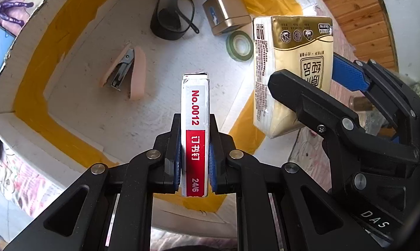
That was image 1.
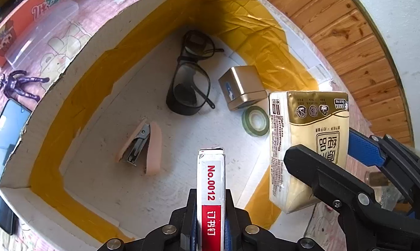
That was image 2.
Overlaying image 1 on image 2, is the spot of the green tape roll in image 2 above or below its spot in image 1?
Below.
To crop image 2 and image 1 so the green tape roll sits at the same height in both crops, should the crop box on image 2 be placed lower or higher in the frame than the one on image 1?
Lower.
